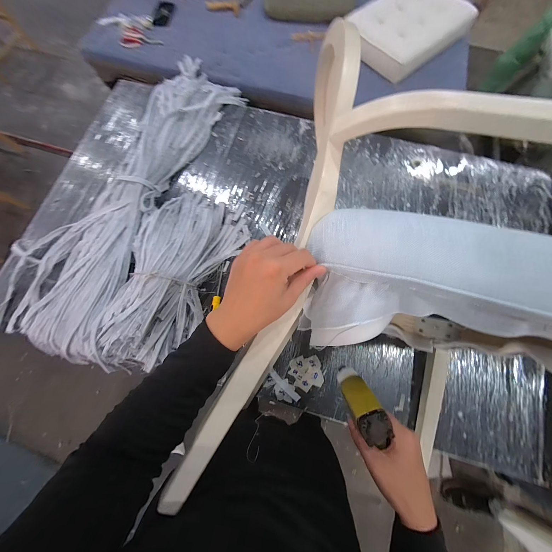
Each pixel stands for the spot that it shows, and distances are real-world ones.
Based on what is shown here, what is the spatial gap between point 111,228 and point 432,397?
3.760 feet

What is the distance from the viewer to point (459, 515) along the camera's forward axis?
50.68 inches

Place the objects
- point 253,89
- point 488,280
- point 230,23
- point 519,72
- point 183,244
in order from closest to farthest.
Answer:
point 488,280, point 183,244, point 253,89, point 230,23, point 519,72

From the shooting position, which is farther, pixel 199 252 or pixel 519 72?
pixel 519 72

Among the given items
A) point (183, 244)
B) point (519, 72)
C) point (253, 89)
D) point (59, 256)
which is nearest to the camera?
point (183, 244)

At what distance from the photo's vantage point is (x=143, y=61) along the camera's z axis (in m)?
1.210

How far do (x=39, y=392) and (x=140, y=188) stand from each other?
4.923 feet

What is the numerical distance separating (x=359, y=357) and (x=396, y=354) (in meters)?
0.122

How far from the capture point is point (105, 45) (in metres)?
1.169

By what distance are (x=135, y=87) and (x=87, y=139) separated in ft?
1.120

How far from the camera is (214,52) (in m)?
1.177

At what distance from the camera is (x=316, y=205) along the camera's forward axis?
37.5cm

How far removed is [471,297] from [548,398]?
0.828 m

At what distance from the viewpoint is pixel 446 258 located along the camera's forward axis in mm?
273

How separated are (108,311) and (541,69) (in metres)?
2.874

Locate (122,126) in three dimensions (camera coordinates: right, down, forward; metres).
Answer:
(-0.690, -0.672, 1.051)

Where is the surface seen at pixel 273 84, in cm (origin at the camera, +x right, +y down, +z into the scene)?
(-1.3, -91.4, 111.2)

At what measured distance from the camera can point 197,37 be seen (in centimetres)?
121.2

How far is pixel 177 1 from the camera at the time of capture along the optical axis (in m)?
1.274

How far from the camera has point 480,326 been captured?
0.289m

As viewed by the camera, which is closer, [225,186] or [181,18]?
[225,186]

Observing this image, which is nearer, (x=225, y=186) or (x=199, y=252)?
(x=199, y=252)

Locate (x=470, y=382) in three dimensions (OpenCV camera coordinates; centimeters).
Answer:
(60.5, 33.1, 72.7)
